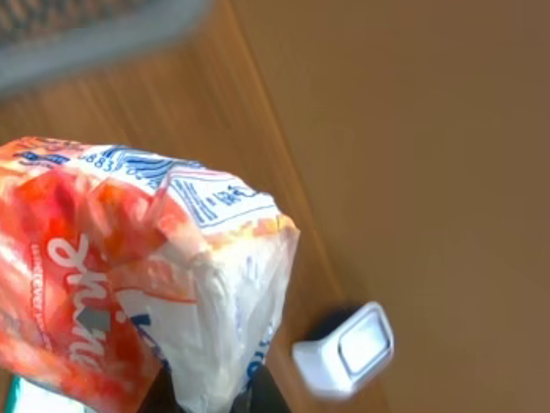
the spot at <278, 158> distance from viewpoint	73.4 centimetres
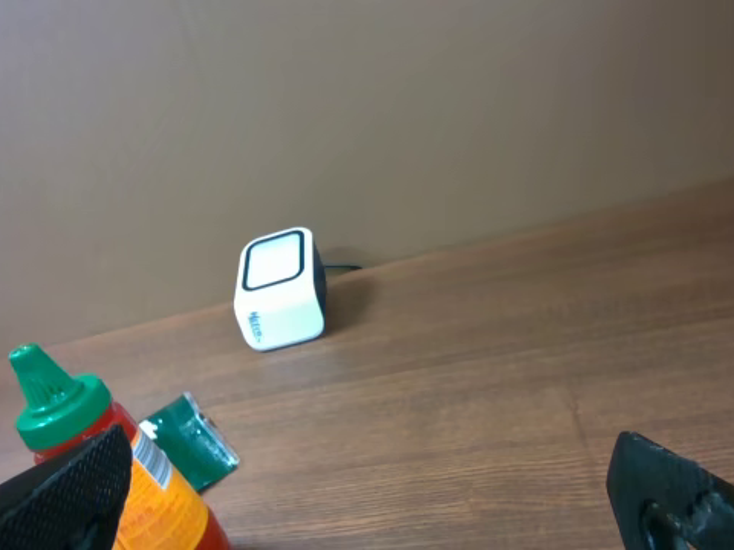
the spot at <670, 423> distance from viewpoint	29.9 centimetres
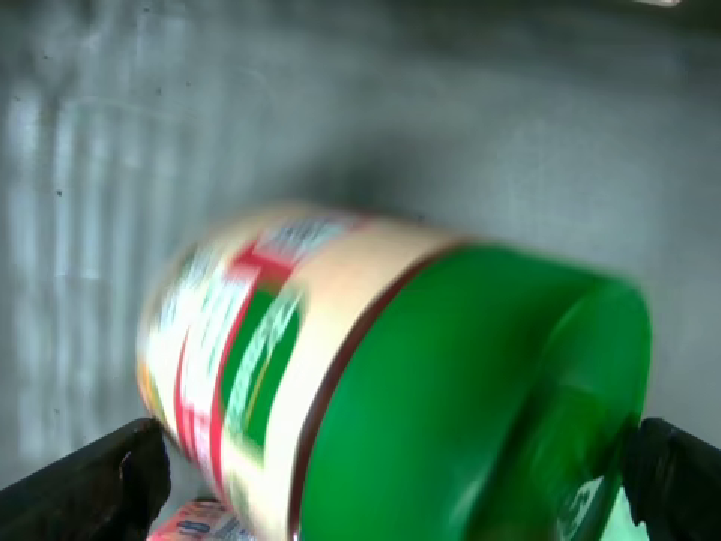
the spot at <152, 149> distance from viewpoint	14.8 centimetres
